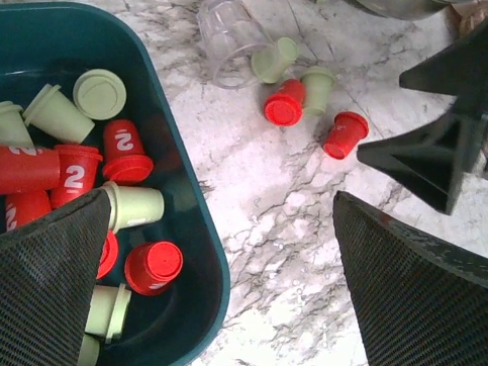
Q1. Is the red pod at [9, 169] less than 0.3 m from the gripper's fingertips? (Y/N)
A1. Y

